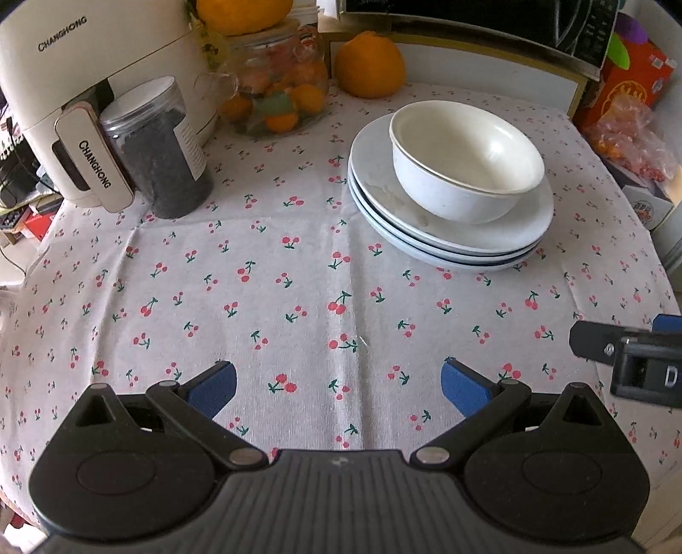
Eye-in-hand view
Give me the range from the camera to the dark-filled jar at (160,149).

The estimated depth of the dark-filled jar at (160,149) from the camera is 21.3 centimeters.

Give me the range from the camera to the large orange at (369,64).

The estimated depth of the large orange at (369,64) from the camera is 33.0 centimeters.

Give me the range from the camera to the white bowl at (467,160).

The estimated depth of the white bowl at (467,160) from the camera is 23.4 centimeters.

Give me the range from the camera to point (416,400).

The estimated depth of point (416,400) from the camera is 18.5 centimeters.

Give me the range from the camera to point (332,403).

The estimated depth of point (332,403) from the camera is 18.6 centimeters.

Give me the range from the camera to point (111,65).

The estimated depth of point (111,65) from the camera is 17.4 centimeters.

